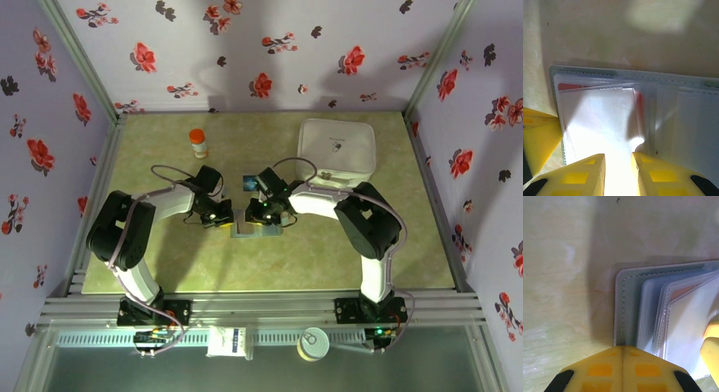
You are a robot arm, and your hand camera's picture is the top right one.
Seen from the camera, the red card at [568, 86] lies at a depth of 9.7 centimetres.
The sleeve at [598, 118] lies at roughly 9.4 centimetres from the camera.
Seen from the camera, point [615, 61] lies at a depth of 8.9 centimetres.
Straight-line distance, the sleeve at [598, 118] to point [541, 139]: 4.4 centimetres.
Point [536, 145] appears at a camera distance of 9.9 centimetres.
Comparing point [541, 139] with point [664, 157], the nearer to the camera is point [664, 157].
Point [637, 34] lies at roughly 7.8 centimetres from the camera.
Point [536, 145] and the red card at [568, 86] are 4.3 centimetres apart.
